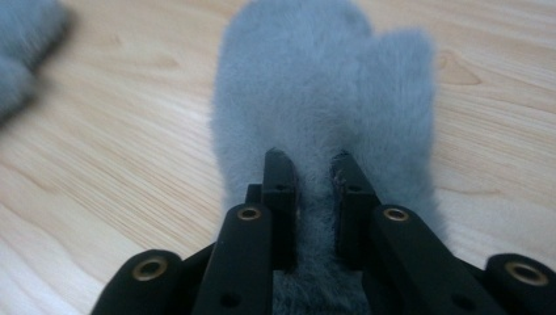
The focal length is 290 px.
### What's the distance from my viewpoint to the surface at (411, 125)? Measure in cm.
11.1 cm

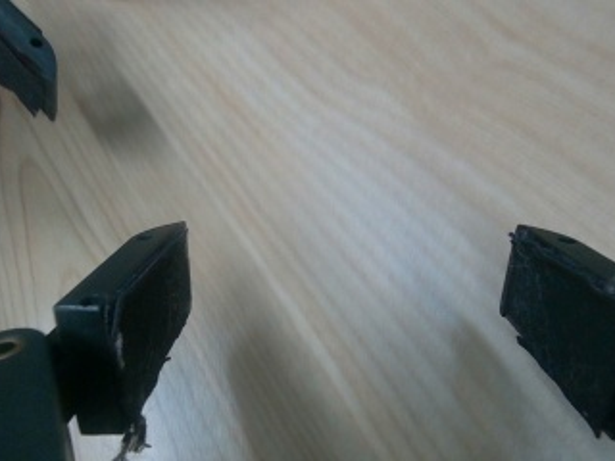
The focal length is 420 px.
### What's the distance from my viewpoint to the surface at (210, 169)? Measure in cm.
15.0 cm

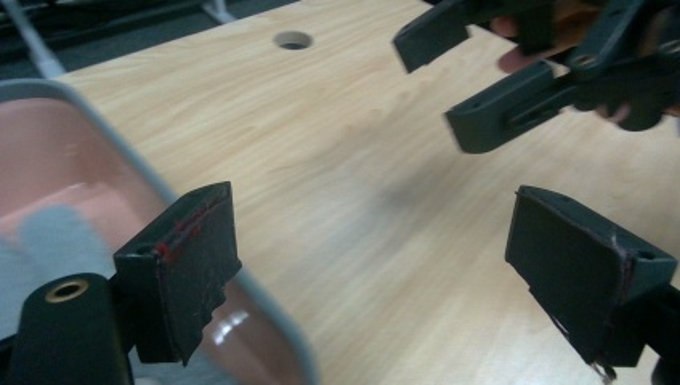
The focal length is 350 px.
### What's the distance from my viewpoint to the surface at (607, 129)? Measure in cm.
38.6 cm

